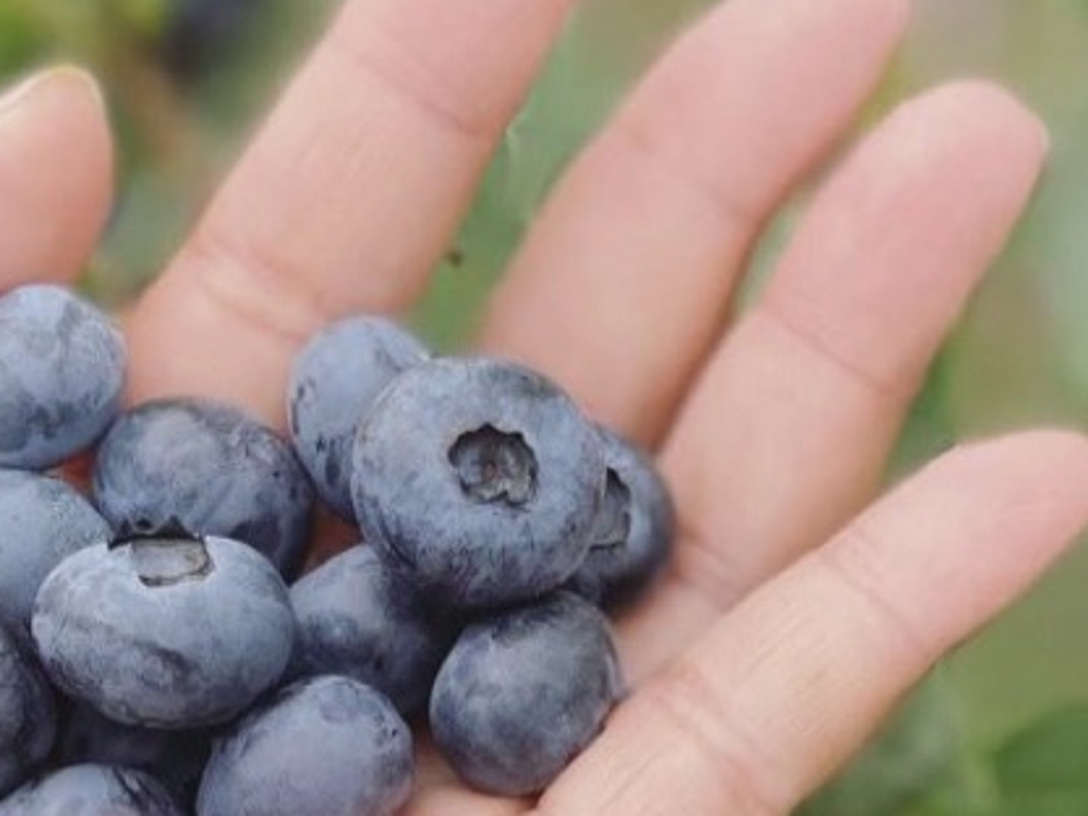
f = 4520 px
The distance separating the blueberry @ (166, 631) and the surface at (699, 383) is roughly 66mm.
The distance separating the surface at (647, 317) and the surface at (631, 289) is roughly 3mm.
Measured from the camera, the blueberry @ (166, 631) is 314mm away.
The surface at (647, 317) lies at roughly 369mm from the camera.
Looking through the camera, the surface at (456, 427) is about 323mm away.
